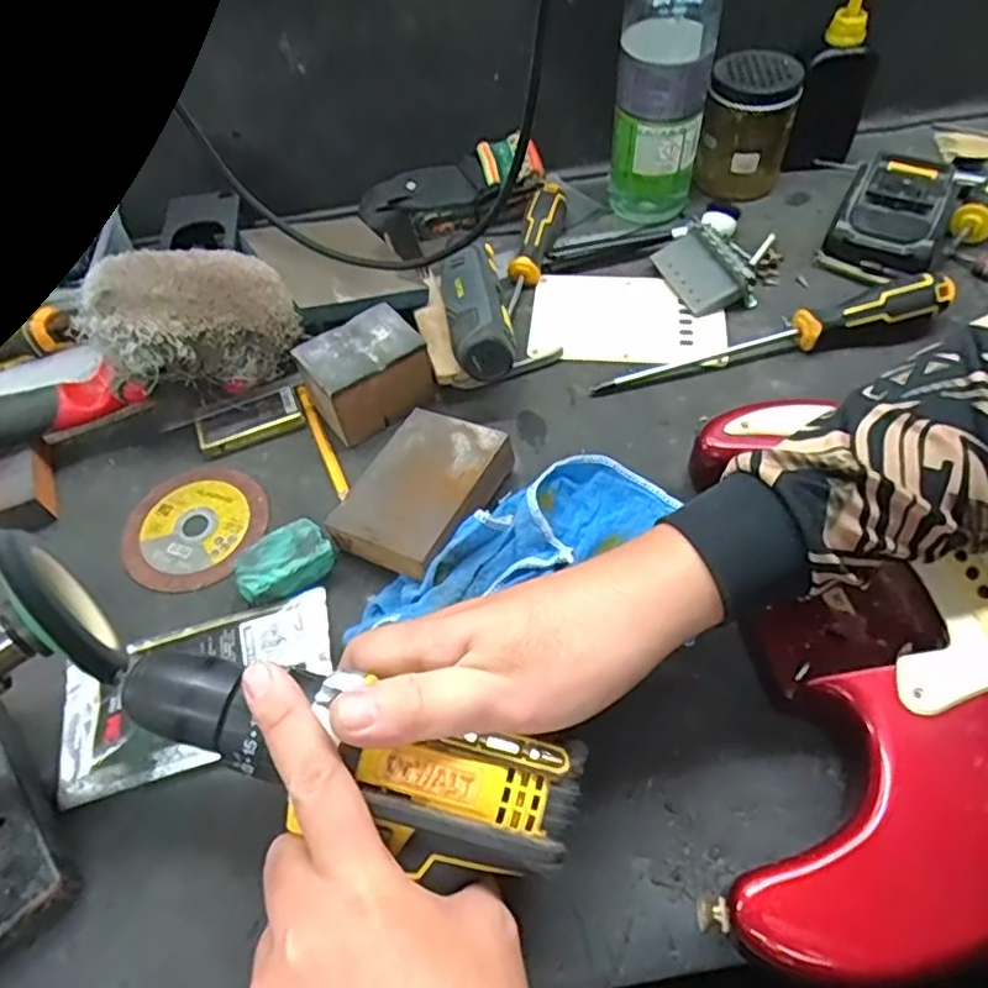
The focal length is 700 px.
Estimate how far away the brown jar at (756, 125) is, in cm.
57.6
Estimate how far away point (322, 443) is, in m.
0.464
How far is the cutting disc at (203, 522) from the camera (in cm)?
43.9
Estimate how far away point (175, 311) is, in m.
0.420
